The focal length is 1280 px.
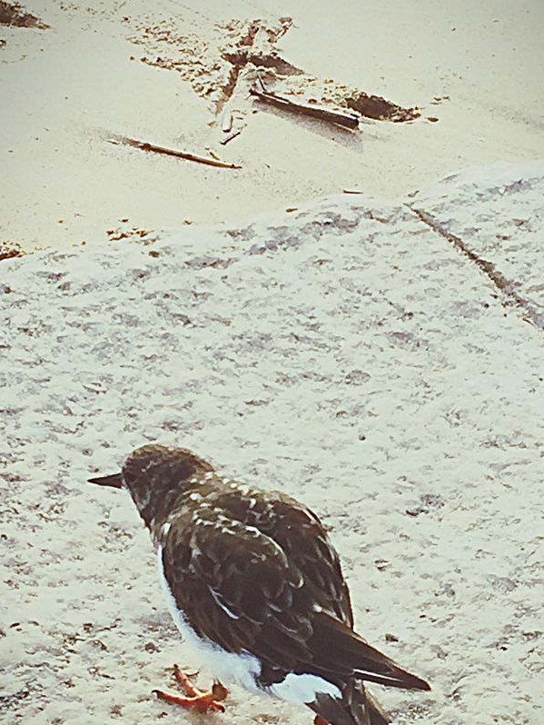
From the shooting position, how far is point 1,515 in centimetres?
233

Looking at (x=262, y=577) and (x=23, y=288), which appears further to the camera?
(x=23, y=288)

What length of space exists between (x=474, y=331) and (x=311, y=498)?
0.66 meters

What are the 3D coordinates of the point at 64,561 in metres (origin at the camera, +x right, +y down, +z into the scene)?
(-0.36, 0.35, 2.24)

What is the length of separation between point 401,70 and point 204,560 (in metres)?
2.60

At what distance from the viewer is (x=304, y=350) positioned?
2.74 m

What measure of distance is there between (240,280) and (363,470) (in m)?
0.65

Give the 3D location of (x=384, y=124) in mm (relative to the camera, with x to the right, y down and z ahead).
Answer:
(335, -707, 3842)

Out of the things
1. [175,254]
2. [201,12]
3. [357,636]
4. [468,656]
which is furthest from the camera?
[201,12]

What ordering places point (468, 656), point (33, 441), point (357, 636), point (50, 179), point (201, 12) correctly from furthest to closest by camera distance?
point (201, 12) → point (50, 179) → point (33, 441) → point (468, 656) → point (357, 636)

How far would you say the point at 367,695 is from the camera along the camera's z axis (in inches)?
67.9

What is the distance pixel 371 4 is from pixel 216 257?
1.83 m

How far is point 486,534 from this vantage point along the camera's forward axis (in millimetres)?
2301

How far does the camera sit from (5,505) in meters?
2.35

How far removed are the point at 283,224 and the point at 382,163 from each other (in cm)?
70

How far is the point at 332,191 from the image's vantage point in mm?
3508

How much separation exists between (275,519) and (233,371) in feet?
2.72

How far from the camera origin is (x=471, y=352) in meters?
2.75

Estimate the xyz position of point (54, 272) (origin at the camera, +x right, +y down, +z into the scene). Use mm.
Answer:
(-493, -204, 2918)

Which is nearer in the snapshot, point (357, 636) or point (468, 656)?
point (357, 636)

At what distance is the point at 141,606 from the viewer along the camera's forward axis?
2158 millimetres

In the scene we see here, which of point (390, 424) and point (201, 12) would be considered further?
point (201, 12)

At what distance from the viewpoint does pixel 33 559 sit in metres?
2.24
